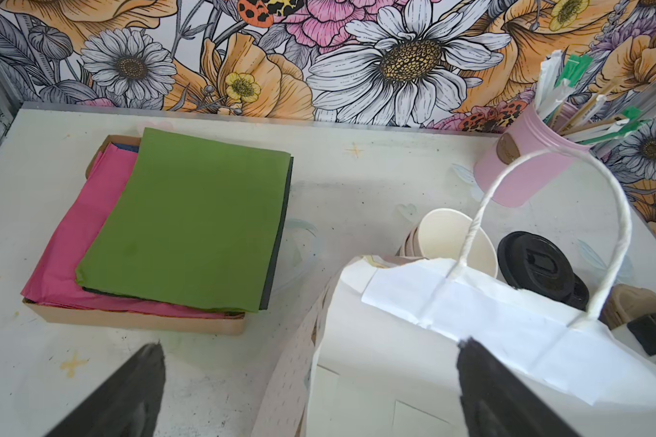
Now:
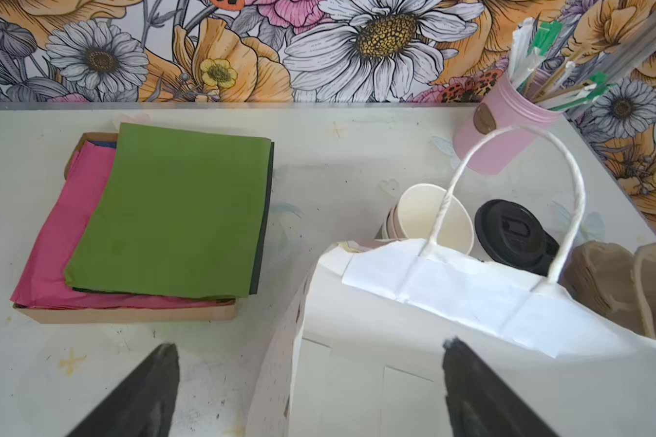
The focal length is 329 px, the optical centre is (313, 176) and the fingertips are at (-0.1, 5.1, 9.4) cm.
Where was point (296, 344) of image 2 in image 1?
[314, 362]
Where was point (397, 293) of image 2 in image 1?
[419, 317]
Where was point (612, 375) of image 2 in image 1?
out of view
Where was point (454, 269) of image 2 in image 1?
[484, 295]
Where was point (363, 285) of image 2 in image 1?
[384, 305]
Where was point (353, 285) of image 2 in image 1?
[373, 305]
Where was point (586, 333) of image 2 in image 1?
[629, 379]
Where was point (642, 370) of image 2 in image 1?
out of view
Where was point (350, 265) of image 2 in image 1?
[371, 282]
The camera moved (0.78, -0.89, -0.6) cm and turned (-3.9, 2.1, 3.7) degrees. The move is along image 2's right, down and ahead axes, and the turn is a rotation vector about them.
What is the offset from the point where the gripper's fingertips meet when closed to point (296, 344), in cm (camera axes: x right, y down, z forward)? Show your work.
Same point in image 1: (314, 362)
Lens distortion: small
Without the rotation = (314, 362) rotated by (3.9, -2.1, -3.7) degrees = (313, 333)
Shift in x = 313 - 296 = 17 px
Pixels from centre = 313 - 313 = 0 px
Depth = (focal length * move right - pixels from centre * move ahead) / shift = (329 * 0.78 - 0 * (-0.6)) / 17 = (256.62 - 0) / 17 = 256.62 / 17 = 15.1 cm
Right of the camera: about -0.8 cm
Down from the camera: about 7.3 cm
From the fingertips = (right, down, depth) - fingertips = (-0.8, 7.3, 15.1) - (-0.1, 5.1, 9.4) = (-0.7, 2.2, 5.7) cm
Between the fingers? no
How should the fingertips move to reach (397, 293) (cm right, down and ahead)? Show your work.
Same point in image 1: (419, 317)
Lens distortion: small
Without the rotation = (419, 317) rotated by (3.9, -2.1, -3.7) degrees = (411, 283)
Shift in x = 411 - 397 = 14 px
Pixels from centre = 411 - 313 = 98 px
Depth = (focal length * move right - pixels from centre * move ahead) / shift = (329 * 0.78 - 98 * (-0.6)) / 14 = (256.62 - (-58.8)) / 14 = 315.42 / 14 = 22.5 cm
Right of the camera: about 5.8 cm
Down from the camera: about 7.5 cm
From the fingertips = (right, down, depth) - fingertips = (5.8, 7.5, 22.5) - (-0.1, 5.1, 9.4) = (5.9, 2.4, 13.1) cm
Between the fingers? no
